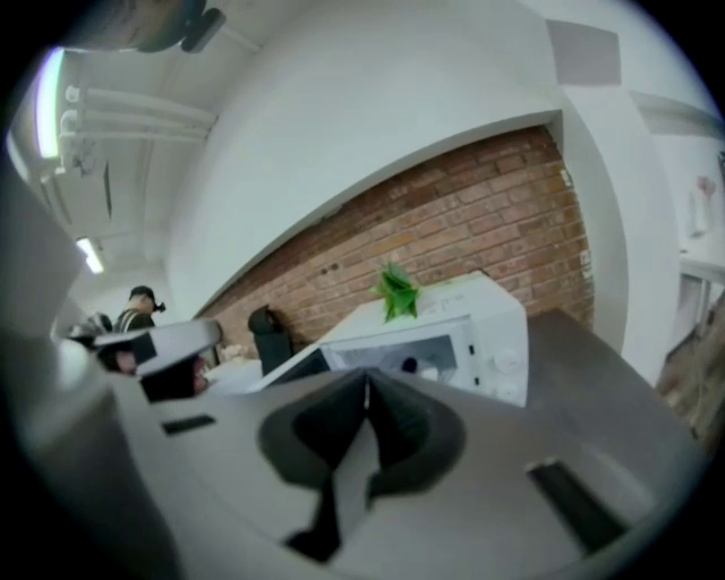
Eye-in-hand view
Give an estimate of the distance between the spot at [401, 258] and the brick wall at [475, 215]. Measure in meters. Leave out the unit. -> 0.316
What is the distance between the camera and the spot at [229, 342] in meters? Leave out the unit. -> 1.614
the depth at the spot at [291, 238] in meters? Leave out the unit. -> 0.853
